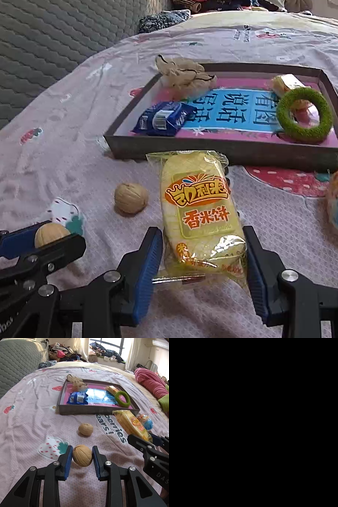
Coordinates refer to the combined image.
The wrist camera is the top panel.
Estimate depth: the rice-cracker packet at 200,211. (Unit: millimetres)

About 113 mm.

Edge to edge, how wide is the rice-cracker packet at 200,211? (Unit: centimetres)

About 3.8 cm.

